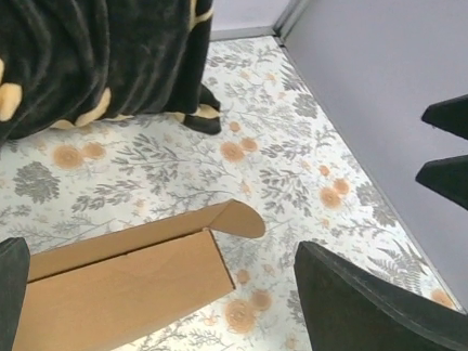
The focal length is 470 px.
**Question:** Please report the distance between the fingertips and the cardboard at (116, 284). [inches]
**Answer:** 9.5 inches.

